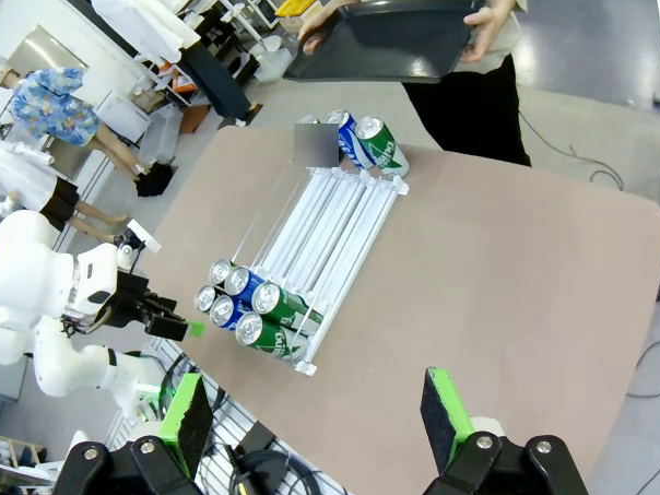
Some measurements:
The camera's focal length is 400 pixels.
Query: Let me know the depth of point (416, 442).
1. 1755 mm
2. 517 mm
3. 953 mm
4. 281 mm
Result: 2
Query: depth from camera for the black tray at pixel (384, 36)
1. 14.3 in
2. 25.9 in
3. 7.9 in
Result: 2
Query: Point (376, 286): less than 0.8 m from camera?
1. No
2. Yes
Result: 2
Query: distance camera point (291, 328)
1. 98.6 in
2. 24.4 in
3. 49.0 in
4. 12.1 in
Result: 2
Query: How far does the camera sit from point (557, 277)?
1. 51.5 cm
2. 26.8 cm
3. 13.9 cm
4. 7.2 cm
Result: 1
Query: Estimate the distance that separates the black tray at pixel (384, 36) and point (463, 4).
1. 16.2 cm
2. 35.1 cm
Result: 1
